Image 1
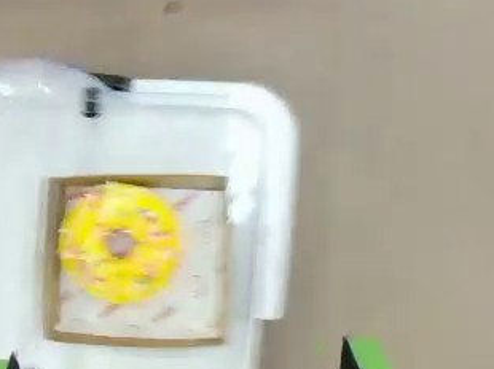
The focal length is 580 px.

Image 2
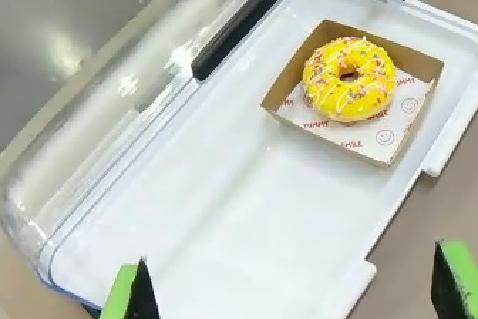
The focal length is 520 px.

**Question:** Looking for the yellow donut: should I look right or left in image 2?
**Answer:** right

